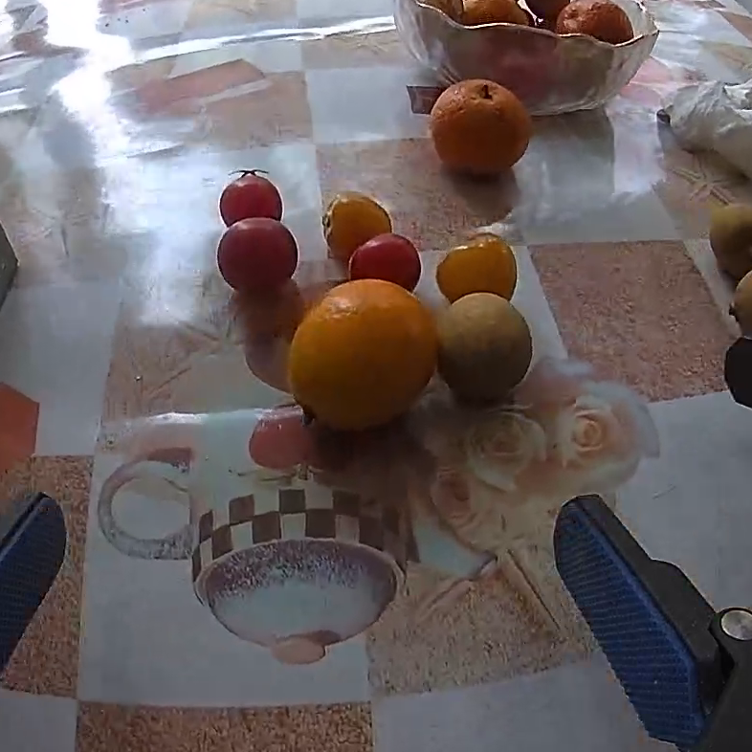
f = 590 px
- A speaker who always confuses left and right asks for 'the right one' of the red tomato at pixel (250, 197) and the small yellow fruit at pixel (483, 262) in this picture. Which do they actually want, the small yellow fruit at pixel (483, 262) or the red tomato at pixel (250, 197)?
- the red tomato
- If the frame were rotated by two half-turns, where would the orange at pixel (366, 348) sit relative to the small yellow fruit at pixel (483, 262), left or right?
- left
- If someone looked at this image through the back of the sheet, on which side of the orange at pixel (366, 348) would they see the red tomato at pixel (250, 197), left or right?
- right
